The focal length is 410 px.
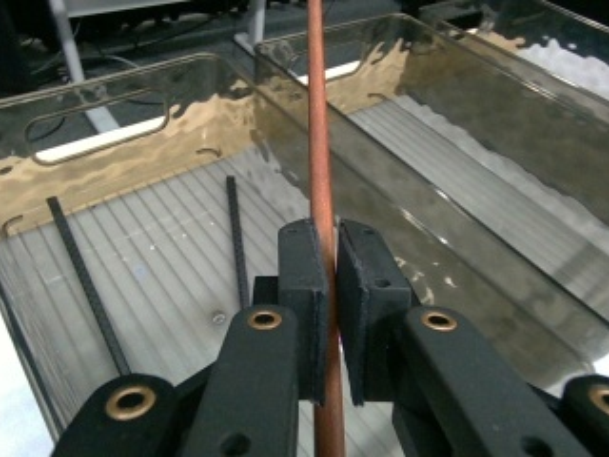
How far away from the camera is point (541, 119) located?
0.305 m

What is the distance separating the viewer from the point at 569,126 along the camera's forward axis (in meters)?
0.294

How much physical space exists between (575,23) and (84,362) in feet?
1.649

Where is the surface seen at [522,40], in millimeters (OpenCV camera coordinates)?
(233, -201, 448)

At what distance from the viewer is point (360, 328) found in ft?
0.255

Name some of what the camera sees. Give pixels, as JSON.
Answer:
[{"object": "reddish-brown wooden chopstick", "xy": [320, 122]}]

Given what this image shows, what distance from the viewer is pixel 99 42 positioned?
160.4 cm

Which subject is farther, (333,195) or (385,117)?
(385,117)

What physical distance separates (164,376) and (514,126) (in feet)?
0.987

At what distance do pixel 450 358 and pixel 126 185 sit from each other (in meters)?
0.256

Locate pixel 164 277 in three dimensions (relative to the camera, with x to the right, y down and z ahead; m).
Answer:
(-0.080, 0.028, 0.233)

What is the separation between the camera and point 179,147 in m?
0.284

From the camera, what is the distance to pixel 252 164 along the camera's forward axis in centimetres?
27.9

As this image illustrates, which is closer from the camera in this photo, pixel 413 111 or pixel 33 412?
pixel 33 412

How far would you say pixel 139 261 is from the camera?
237mm

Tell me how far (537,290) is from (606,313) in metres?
0.120

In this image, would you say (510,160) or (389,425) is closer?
(389,425)

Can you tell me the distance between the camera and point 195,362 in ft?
0.671
